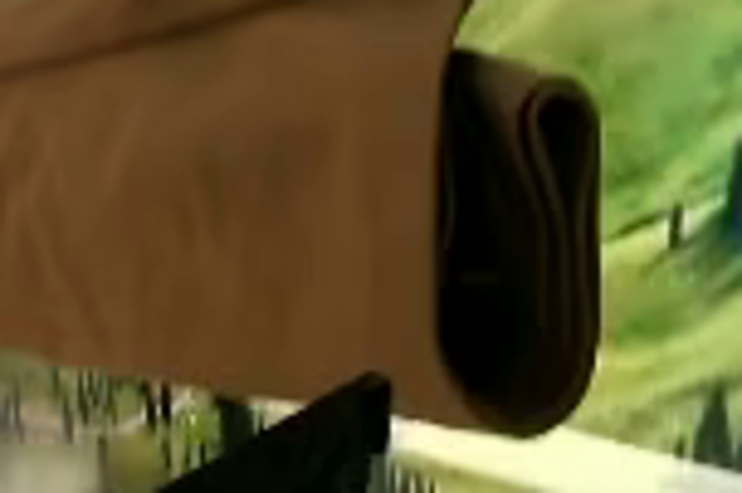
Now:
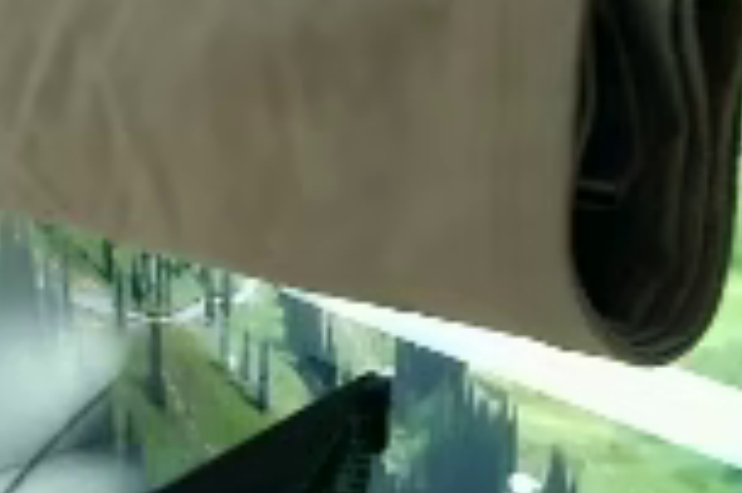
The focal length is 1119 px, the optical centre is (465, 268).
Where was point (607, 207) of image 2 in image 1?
[498, 294]
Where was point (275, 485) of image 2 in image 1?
on the gripper
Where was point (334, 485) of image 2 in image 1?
on the gripper
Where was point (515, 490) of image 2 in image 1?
out of view
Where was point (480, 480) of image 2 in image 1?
out of view
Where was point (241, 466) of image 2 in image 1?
on the gripper
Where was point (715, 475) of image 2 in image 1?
out of view
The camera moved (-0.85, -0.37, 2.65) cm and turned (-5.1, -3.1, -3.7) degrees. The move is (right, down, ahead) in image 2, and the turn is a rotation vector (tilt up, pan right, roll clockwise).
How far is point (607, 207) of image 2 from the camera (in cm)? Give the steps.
In image 1: (498, 294)
Lens distortion: small
Without the rotation = (498, 294) rotated by (5.1, 3.1, 3.7) degrees = (560, 198)
Parallax in x = 560 - 607 = -47 px
Pixels from centre = 560 - 465 = 95 px
Depth = (focal length × move right - pixels from centre × move ahead) / parallax = (1119 × (-0.85) - 95 × 2.65) / (-47) = (-951.15 - 251.75) / (-47) = -1202.9 / (-47) = 25.6 cm
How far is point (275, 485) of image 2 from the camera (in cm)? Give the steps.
In image 1: it moves with the camera, so can't triangulate
Depth by eye ≈ 12.7 cm
